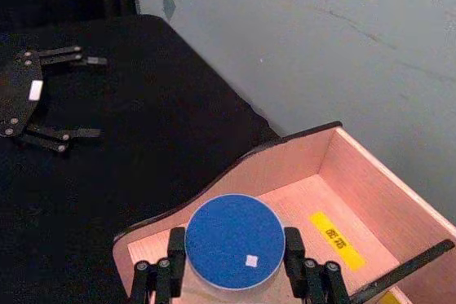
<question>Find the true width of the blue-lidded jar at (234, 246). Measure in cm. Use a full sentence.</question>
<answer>A grasp on the blue-lidded jar at (234, 246) requires a jaw opening of about 4.6 cm.</answer>
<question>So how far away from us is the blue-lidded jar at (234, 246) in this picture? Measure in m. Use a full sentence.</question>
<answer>The camera sees the blue-lidded jar at (234, 246) at a depth of 0.149 m.</answer>
